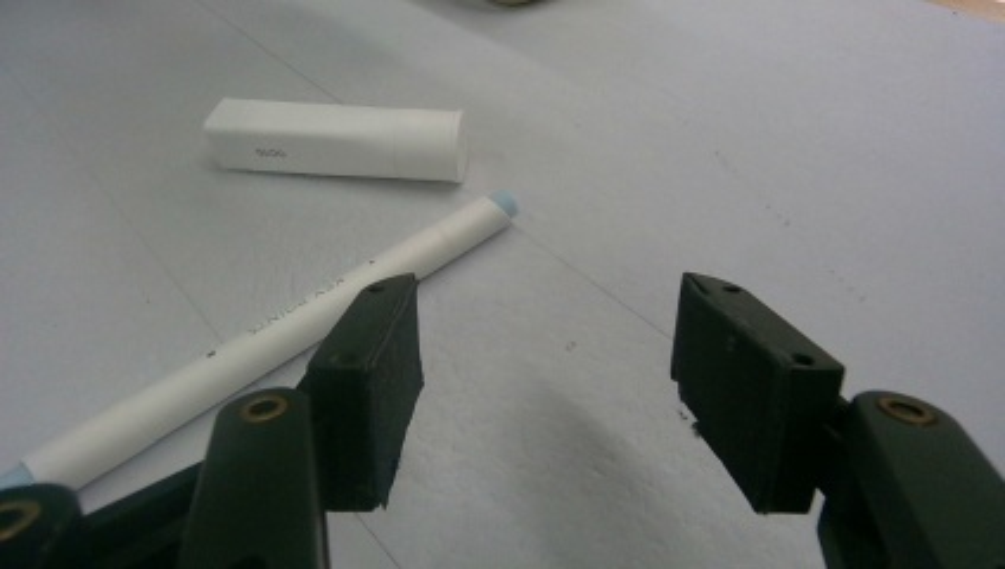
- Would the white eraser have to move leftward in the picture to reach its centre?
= no
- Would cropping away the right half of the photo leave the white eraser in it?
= yes
